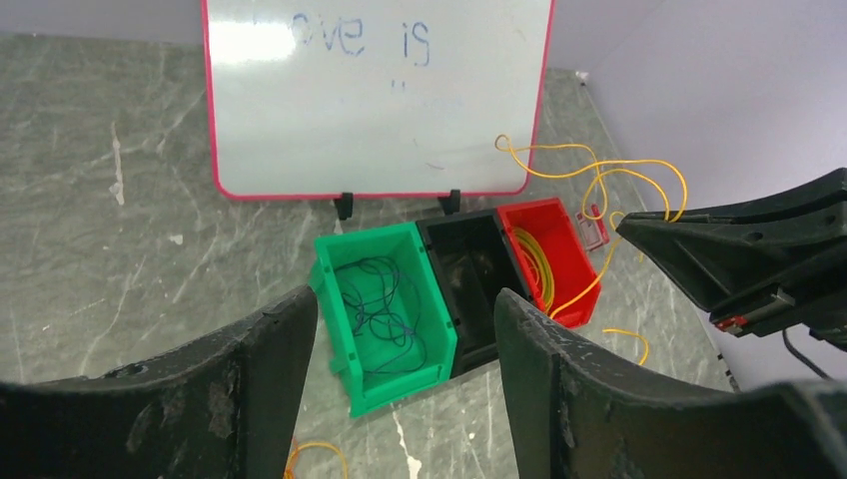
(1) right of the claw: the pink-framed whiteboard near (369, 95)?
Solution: no
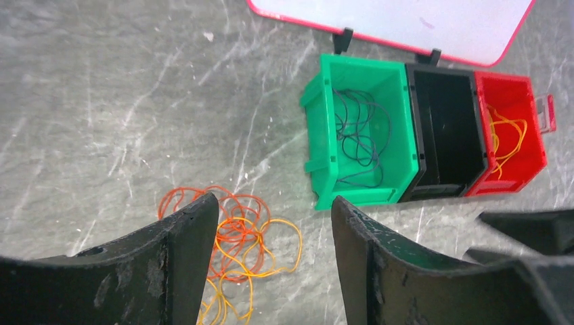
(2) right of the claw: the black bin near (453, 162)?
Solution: yes
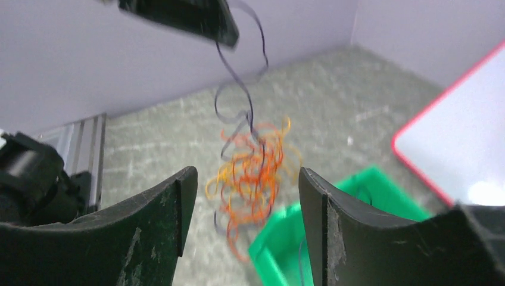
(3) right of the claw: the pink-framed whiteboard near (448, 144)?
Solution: yes
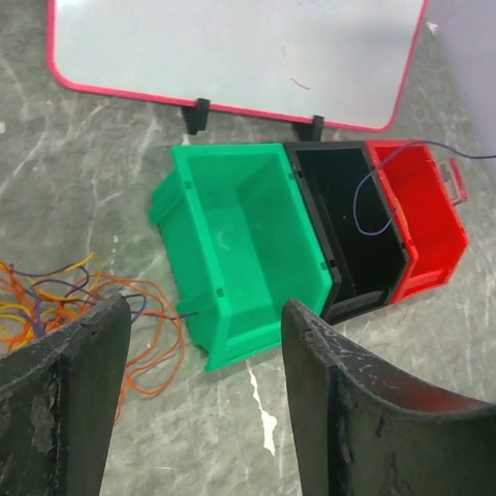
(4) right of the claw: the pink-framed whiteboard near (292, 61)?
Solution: yes
